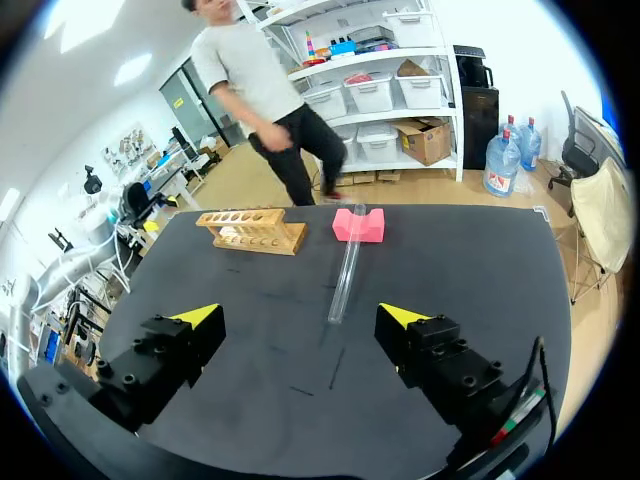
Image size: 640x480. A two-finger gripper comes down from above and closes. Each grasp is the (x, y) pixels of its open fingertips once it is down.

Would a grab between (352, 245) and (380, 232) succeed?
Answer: No

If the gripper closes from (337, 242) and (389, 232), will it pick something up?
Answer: Yes

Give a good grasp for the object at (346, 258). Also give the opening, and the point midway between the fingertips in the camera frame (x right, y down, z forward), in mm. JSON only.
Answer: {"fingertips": [[334, 241], [387, 237]], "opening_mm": 90, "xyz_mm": [89, 11, 343]}

